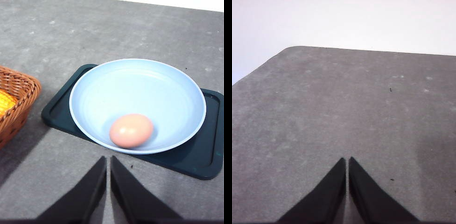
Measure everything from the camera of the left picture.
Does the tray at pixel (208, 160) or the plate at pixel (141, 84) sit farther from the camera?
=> plate
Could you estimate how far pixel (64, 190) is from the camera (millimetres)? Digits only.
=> 254
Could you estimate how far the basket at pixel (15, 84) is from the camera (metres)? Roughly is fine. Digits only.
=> 0.32
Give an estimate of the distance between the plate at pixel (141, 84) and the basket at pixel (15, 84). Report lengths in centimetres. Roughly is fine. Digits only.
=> 20
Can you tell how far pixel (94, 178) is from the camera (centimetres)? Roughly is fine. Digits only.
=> 9
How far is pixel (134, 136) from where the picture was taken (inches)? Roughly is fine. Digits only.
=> 10
